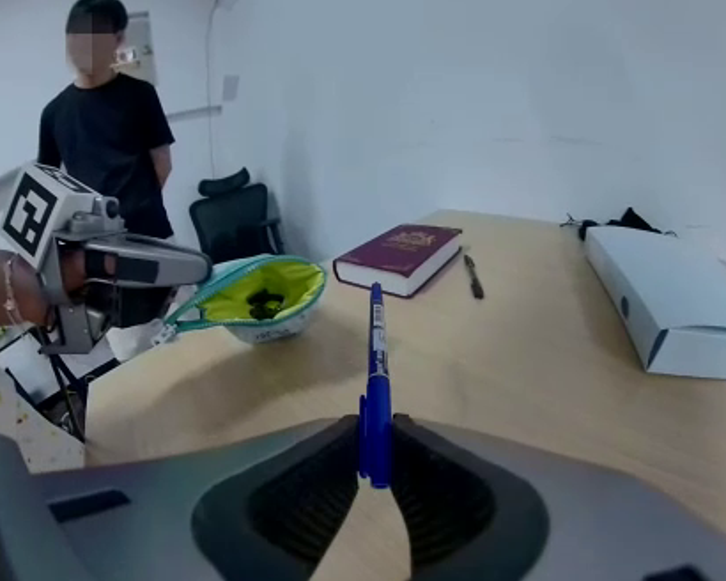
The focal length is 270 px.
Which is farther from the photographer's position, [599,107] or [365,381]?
[599,107]

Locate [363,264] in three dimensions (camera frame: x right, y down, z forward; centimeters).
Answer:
(0.1, -4.2, 43.1)

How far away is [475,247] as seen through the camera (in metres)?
0.533

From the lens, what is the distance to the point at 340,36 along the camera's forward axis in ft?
2.512

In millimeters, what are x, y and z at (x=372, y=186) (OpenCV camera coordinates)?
(36, -411, 1016)

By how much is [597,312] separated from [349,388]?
0.342m

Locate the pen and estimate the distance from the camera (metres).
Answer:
[376, 381], 0.129 metres

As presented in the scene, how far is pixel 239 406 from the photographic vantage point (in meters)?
0.268

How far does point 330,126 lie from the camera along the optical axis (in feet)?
3.359

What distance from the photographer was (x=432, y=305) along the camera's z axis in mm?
377

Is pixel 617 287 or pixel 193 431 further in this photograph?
pixel 617 287

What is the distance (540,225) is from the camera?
593mm

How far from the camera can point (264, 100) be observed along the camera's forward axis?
1244mm

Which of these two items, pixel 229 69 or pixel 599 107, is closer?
pixel 599 107

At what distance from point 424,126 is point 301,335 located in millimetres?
747

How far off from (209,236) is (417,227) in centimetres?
137.0

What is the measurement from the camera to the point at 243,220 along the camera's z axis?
148.6 cm

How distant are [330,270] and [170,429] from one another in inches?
15.14

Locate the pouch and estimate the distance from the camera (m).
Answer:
[248, 296], 0.246 m
